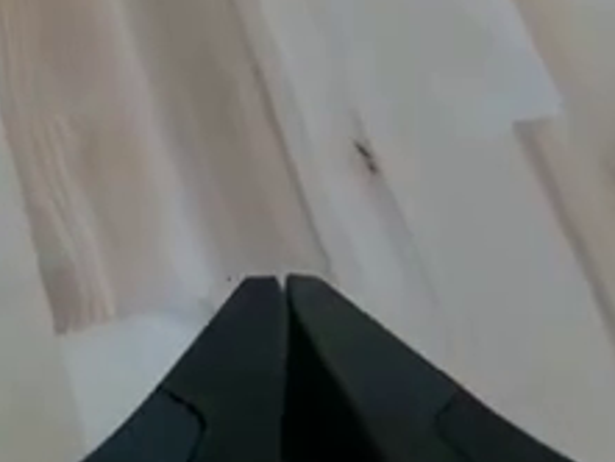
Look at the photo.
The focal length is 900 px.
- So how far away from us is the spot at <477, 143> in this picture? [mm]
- 289mm.
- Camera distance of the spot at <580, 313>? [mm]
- 281mm.
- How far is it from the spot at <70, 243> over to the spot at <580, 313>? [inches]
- 5.9in.
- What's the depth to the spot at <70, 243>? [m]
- 0.239m.
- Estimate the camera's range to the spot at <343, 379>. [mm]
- 78mm.
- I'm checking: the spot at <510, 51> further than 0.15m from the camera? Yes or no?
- Yes.
